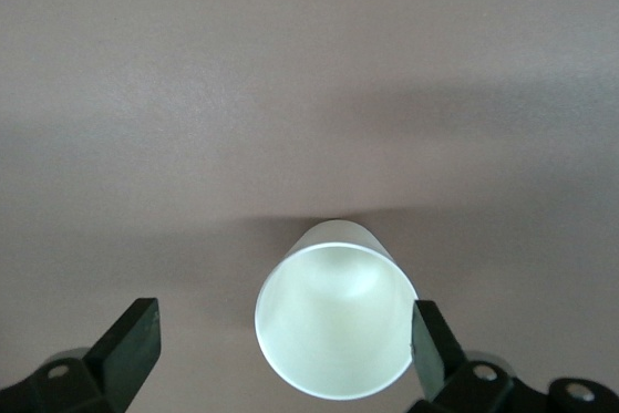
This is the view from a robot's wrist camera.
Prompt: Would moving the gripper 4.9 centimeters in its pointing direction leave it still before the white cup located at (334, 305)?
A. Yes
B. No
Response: A

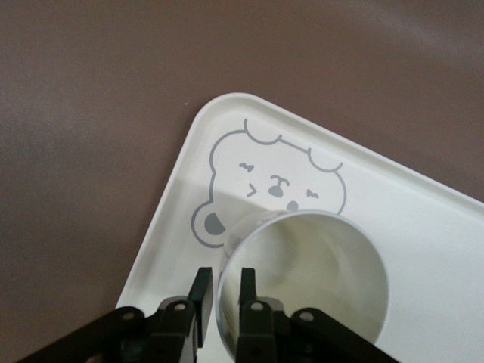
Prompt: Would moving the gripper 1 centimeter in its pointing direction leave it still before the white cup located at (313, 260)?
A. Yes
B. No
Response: A

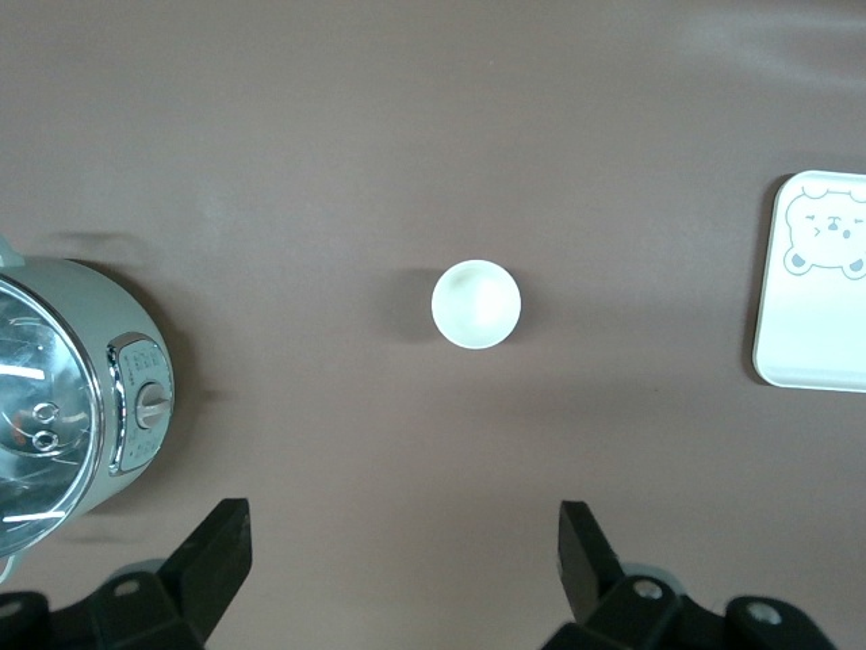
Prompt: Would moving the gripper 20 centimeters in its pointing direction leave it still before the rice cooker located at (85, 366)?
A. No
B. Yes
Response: B

